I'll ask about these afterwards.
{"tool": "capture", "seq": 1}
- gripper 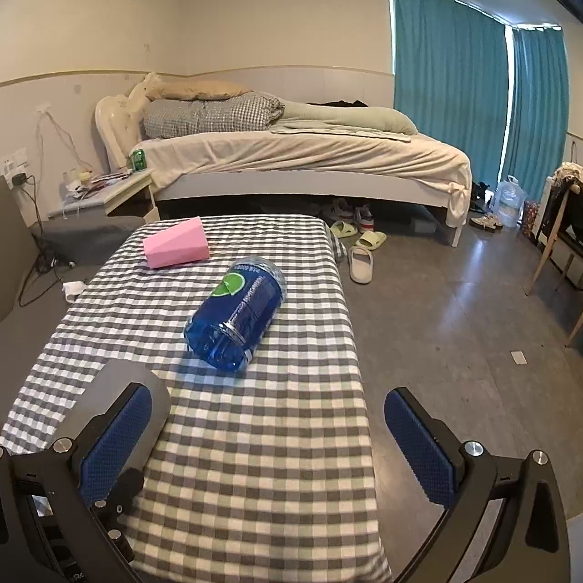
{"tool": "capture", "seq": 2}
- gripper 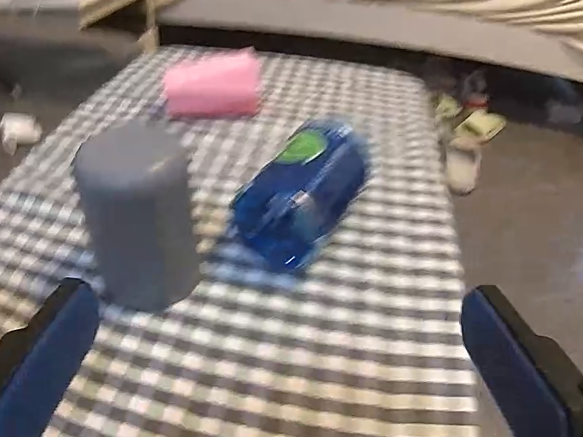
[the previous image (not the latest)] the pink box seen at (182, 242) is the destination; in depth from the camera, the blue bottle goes farther
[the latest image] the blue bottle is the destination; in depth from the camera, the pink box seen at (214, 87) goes closer
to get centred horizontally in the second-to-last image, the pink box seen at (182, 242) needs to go right.
